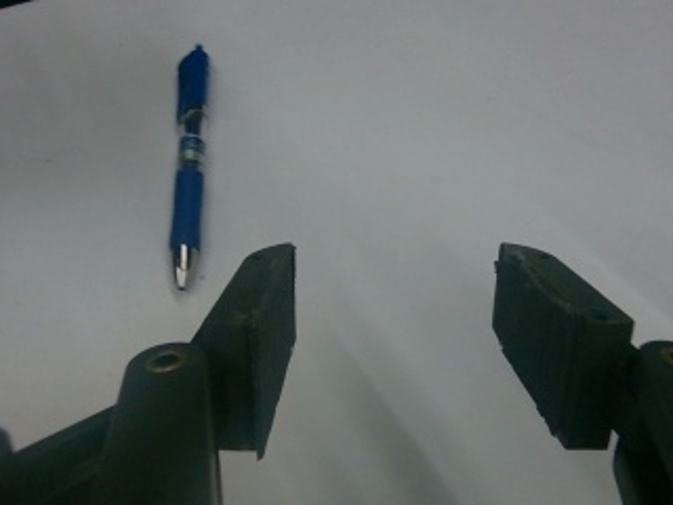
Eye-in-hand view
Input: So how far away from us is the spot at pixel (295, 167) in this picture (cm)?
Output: 20.5
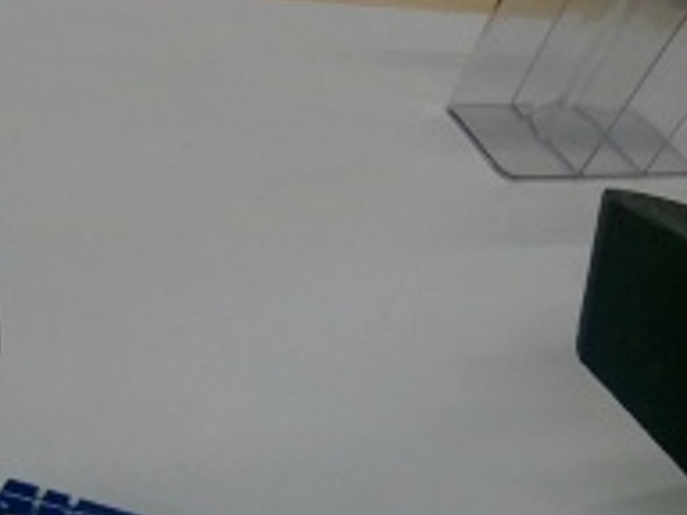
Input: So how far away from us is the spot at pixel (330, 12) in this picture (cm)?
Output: 43.6
